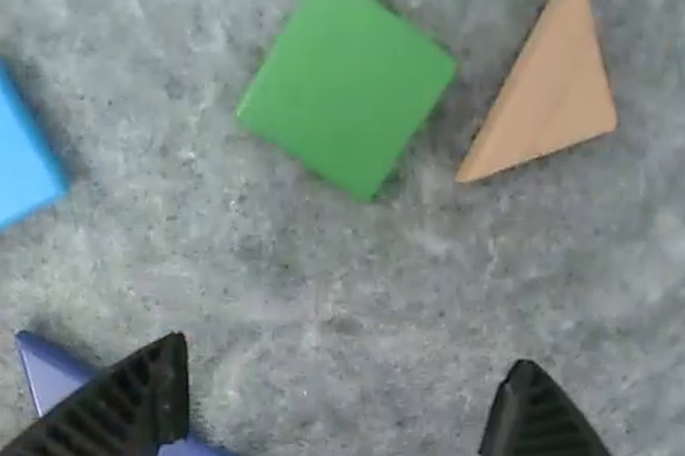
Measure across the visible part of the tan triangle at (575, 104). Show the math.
Actual span ≈ 2.7 cm
Opposite edges: (511, 71), (615, 125)
Span in the image = √((615 - 511)² + (125 - 71)²) = 117 px
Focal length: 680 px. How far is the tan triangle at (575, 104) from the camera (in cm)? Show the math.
Distance from the camera = focal length · actual span / span in the image = 680 · 2.7 / 117 = 15.7 cm
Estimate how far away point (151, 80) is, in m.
0.156
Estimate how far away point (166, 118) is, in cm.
15.8
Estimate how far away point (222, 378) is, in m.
0.172
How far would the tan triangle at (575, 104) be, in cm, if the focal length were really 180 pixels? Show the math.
Distance from the camera = focal length · actual span / span in the image = 180 · 2.7 / 117 = 4.2 cm
